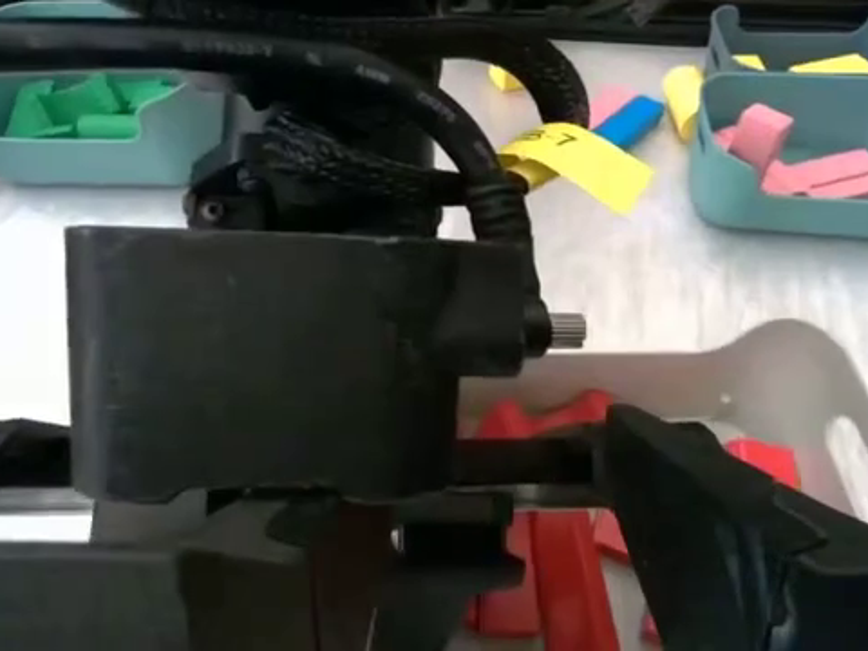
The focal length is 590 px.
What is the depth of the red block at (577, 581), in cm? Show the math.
True size ≈ 2.8 cm
Edge pixels: (537, 585), (602, 579)
Size in the image = √((602 − 537)² + (585 − 579)²) = 65 px
Distance = focal length × true size ÷ size in the image = 590 × 2.8 ÷ 65 = 25.4 cm
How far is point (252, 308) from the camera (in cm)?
7.5
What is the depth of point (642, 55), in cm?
56.8
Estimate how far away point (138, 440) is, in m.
0.073
